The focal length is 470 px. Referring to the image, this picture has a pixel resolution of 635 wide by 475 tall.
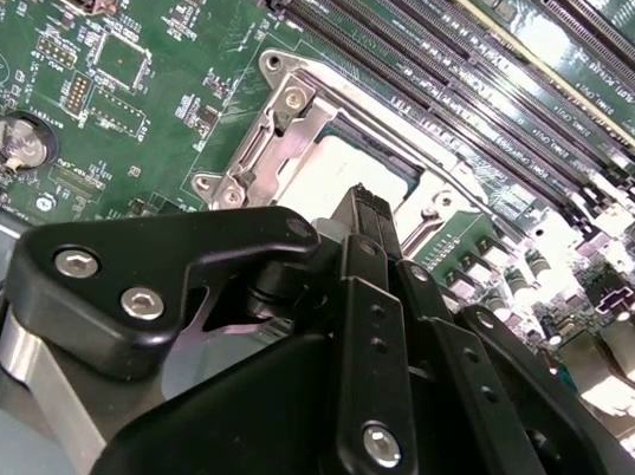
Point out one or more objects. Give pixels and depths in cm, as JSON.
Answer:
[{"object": "cpu", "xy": [329, 168], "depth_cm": 17.4}]

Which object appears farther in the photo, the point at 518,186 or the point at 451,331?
the point at 518,186

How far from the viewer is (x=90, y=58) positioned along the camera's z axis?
0.166 metres

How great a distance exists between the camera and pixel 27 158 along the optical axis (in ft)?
0.597

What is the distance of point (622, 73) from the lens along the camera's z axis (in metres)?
0.152

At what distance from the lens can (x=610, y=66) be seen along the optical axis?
6.07 inches

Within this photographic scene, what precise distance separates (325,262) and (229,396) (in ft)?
0.177

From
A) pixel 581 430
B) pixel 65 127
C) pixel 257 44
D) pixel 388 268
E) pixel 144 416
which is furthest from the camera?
pixel 65 127

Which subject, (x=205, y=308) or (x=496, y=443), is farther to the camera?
(x=205, y=308)

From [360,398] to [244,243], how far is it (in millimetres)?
44

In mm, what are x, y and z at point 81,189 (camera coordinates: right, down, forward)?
(-98, -20, 195)

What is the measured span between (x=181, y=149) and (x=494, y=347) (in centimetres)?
13.4

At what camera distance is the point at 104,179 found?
0.627ft

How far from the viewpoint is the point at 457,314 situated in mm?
120

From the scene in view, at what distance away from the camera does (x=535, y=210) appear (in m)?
0.187

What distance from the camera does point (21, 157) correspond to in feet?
0.597

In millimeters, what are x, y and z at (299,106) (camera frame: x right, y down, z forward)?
(-6, -45, 164)

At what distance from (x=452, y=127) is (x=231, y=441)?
0.140 metres
